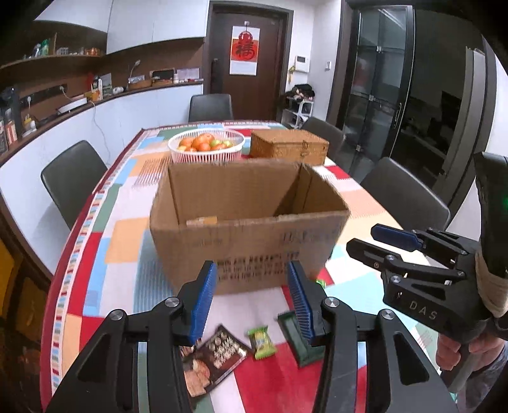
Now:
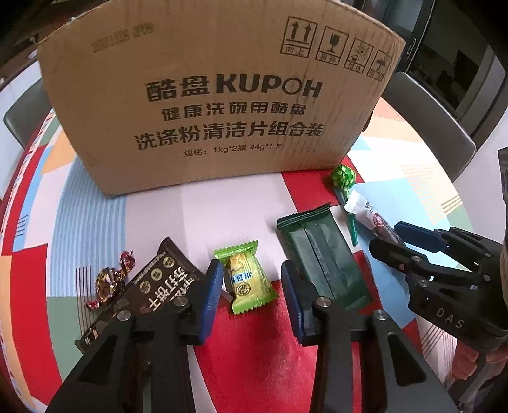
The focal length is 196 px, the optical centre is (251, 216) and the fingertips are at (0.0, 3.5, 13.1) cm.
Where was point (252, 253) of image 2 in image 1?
[265, 331]
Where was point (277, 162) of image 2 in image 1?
[279, 281]
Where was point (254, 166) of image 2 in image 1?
[266, 284]
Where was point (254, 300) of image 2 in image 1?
[266, 352]
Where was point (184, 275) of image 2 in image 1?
[232, 342]
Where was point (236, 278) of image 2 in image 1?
[257, 342]
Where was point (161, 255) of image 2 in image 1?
[219, 332]
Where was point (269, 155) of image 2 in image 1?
[274, 279]
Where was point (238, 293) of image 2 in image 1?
[258, 349]
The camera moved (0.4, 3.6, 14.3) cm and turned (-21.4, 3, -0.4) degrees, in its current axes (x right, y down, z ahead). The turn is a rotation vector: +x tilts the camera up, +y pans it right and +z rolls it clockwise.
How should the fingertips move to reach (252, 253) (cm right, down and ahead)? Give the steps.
Match in image 1: (265, 331)
Lens distortion: too large to triangulate
Estimated depth ≈ 12.7 cm
Right of the camera = (x − centre x) × depth ÷ focal length = (252 − 251) × 12.7 ÷ 196 = 0.1 cm
Down from the camera = (y − centre y) × depth ÷ focal length = (253 − 216) × 12.7 ÷ 196 = 2.4 cm
From the fingertips = (right, down, depth) − fingertips = (0.1, 2.4, 12.7) − (0.0, 3.5, 13.1) = (0.1, -1.1, -0.4) cm
Between the fingers? maybe
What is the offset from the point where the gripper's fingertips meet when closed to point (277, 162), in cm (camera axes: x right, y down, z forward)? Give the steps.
Match in image 1: (279, 281)
Lens distortion: too large to triangulate
Estimated depth ≈ 15.8 cm
Right of the camera ≈ 2.2 cm
Down from the camera ≈ -4.5 cm
From the fingertips = (right, down, depth) − fingertips = (2.2, -4.5, 15.8) − (0.0, 3.5, 13.1) = (2.2, -8.0, 2.7) cm
Between the fingers? no
